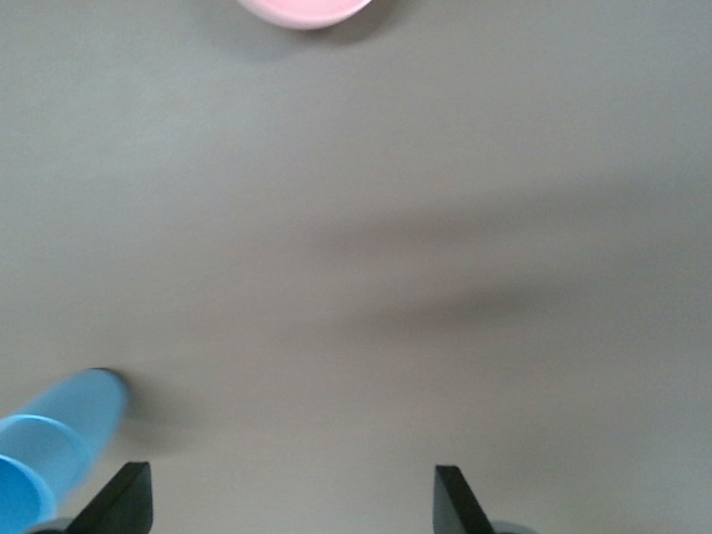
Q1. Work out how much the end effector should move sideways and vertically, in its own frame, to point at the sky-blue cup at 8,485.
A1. Left: 23.4cm, down: 10.5cm

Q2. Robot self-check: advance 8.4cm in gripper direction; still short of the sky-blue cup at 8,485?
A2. Yep

